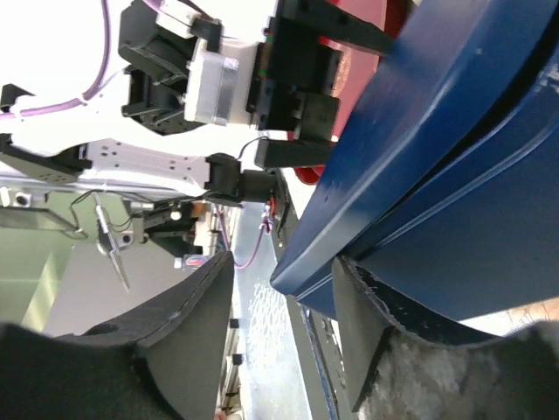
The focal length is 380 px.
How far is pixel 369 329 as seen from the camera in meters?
0.086

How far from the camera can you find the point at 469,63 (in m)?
0.083

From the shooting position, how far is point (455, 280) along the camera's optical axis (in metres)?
0.151

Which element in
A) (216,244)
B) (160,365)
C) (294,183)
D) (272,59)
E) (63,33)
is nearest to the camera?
(160,365)

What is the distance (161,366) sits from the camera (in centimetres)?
6.6

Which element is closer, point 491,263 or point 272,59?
point 491,263

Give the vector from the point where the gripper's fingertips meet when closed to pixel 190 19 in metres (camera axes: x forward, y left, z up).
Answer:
(0.127, 0.066, 0.158)

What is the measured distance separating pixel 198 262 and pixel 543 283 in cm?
115.0

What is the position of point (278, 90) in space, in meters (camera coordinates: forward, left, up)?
(0.291, 0.001, 0.091)

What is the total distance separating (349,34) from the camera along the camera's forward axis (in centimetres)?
26.3

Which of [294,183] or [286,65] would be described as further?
[294,183]

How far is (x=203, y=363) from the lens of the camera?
0.322ft

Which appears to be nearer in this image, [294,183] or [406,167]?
[406,167]

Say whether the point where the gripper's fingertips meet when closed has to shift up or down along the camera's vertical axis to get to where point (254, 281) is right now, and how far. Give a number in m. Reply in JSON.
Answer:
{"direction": "down", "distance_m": 0.143}

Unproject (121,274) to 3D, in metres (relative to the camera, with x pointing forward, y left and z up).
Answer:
(1.109, 0.462, -0.188)

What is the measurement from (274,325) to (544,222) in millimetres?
610

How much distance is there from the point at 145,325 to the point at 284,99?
24.9 centimetres

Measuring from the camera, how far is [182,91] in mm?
356

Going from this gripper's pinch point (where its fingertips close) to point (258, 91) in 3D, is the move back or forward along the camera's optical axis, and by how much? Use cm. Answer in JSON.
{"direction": "forward", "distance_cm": 12.8}

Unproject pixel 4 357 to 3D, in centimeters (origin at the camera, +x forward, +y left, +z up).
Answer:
(3.5, 2.5, -1.4)

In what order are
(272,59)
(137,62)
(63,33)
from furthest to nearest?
(63,33), (137,62), (272,59)

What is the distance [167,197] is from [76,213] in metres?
0.267

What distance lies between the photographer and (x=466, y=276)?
5.75 inches

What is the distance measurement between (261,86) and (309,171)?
0.243 metres

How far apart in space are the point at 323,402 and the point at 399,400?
0.435 meters

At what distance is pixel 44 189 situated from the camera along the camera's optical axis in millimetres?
987

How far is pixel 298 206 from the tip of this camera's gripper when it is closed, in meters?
0.457
